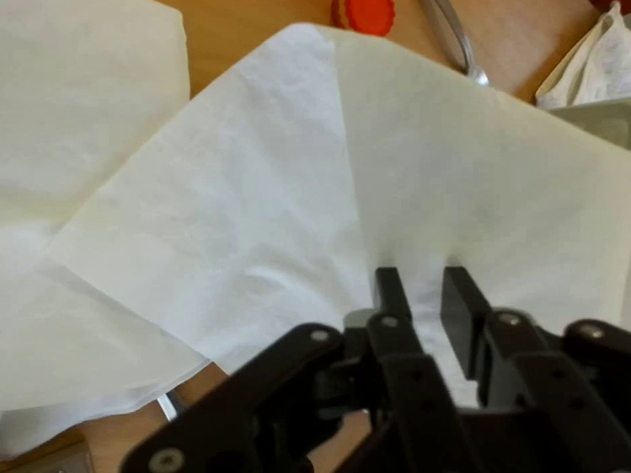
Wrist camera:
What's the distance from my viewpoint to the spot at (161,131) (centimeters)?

I'd estimate 18.6 cm.

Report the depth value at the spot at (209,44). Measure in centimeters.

Estimated at 23.2 cm.

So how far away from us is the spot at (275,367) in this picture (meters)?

I'd estimate 0.107 m.

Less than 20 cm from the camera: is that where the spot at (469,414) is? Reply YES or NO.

YES

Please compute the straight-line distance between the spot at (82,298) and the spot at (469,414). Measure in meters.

That's roughly 0.155 m.

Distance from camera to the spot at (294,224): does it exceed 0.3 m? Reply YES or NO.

NO

